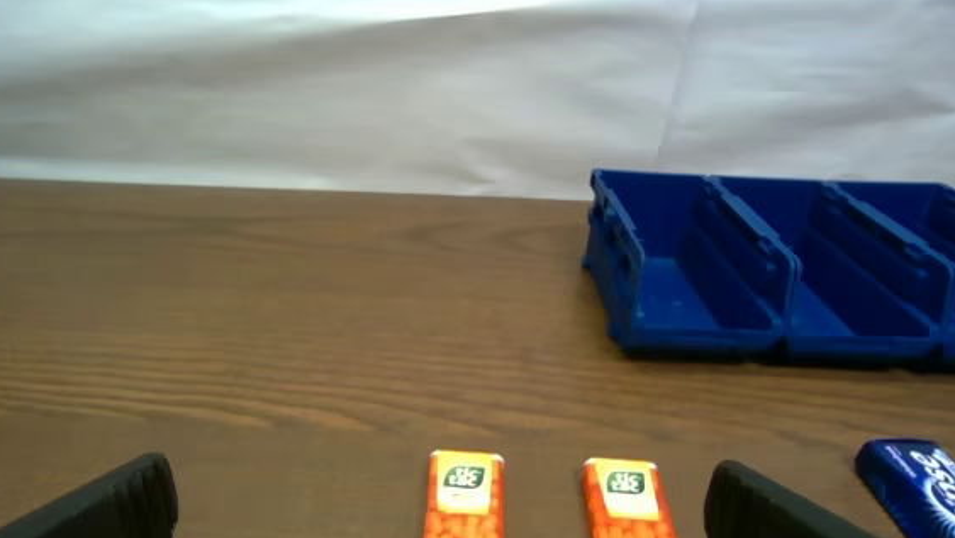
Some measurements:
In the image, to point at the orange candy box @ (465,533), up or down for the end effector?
down
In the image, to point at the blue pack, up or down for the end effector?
down
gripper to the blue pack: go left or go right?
right
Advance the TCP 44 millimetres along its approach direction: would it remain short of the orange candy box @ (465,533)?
yes
